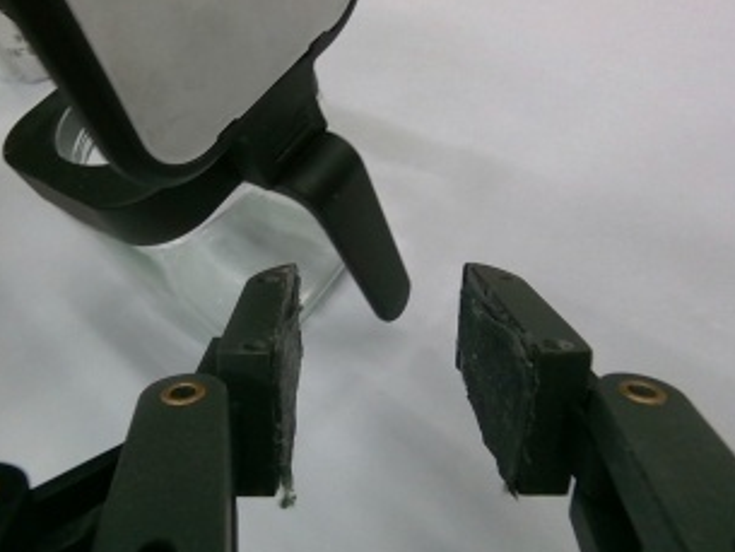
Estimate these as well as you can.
### distance from camera to the spot at (379,350) in cm?
17.1 cm

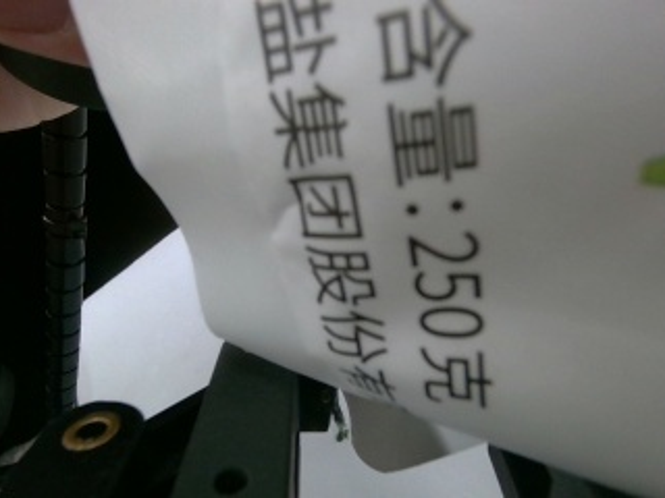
### distance from camera to the spot at (512,287) in cm?
5.1 cm

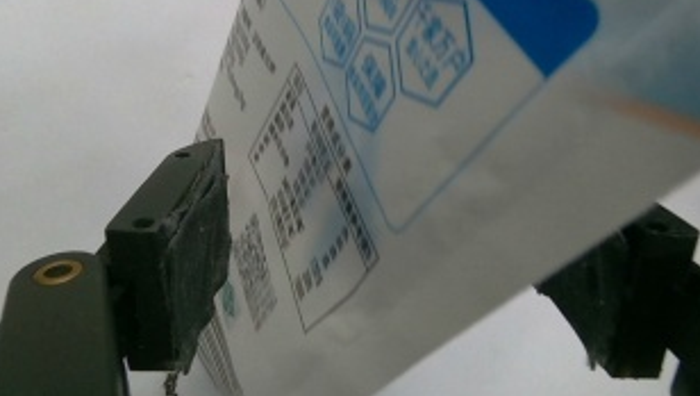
### distance from camera to the spot at (457,340) in cm?
20.0 cm

